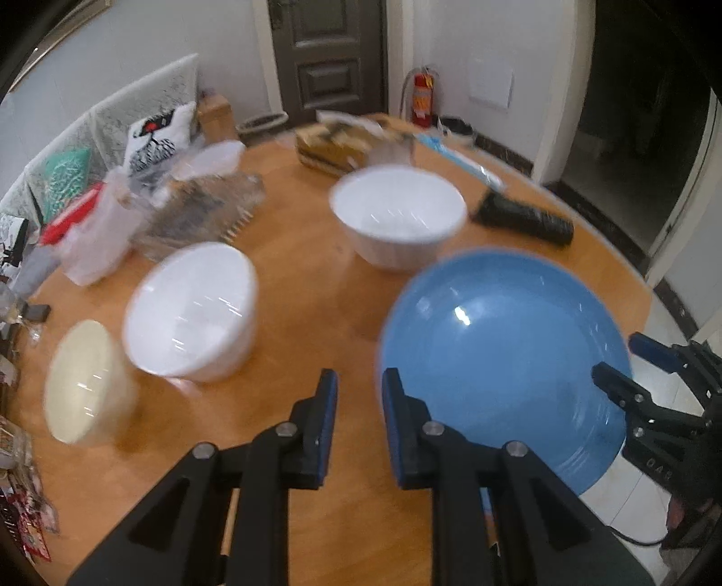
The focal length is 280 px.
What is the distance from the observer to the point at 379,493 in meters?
0.15

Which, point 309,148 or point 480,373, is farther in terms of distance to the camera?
point 309,148

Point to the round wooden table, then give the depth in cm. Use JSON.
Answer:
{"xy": [307, 279], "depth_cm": 26.1}

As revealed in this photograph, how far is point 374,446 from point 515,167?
178.7 cm

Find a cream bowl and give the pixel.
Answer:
[85, 383]

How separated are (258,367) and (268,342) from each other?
23 mm

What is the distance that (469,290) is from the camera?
198mm

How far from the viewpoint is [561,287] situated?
0.18 metres

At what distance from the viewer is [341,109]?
68.27 inches

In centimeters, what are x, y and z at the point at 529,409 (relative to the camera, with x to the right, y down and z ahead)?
(12.0, 7.4, 15.9)

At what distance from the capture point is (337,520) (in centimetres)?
14.0

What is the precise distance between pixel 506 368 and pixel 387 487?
0.12 metres

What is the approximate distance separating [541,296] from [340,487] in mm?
209

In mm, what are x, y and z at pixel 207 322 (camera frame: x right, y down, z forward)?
(-137, 16, 223)

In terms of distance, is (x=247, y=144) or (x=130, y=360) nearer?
(x=130, y=360)

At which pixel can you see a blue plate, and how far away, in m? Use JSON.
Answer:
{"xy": [501, 356], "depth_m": 0.180}

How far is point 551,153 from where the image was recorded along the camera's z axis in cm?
108.9

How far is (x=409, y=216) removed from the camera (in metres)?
0.28

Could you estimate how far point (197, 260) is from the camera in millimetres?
210

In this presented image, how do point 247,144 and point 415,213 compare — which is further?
point 247,144

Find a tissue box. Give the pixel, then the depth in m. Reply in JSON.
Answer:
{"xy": [338, 144], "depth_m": 0.316}

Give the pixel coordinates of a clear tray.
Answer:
(203, 212)
